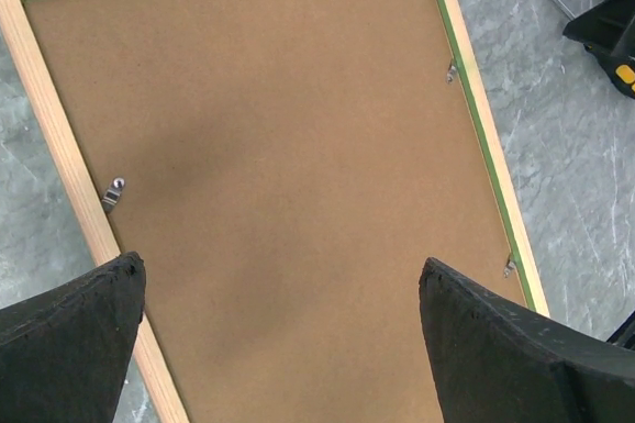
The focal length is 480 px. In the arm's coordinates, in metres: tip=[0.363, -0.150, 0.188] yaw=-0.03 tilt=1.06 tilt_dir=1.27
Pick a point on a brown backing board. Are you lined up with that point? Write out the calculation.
Brown backing board: pixel (258, 97)
Where the gripper would land if it went straight down: (177, 263)
Offset right in the picture ~ 0.051 m
Offset up in the picture ~ 0.114 m
Picture right, in the arm's axes = (cos(yaw), sin(yaw)) = (cos(-0.03), sin(-0.03)) = (1.000, -0.030)
Picture up, in the arm's axes = (-sin(yaw), cos(yaw)) = (0.030, 1.000)
Move = offset right * picture right + offset up * picture up = 0.051 * (1.000, -0.030) + 0.114 * (0.030, 1.000) = (0.054, 0.112) m
Target = tip + move = (0.363, -0.150) + (0.054, 0.112) = (0.417, -0.038) m
Length of the move = sqrt(0.054**2 + 0.112**2) = 0.124 m
Lined up (within 0.02 m)? 0.124 >= 0.02, so no
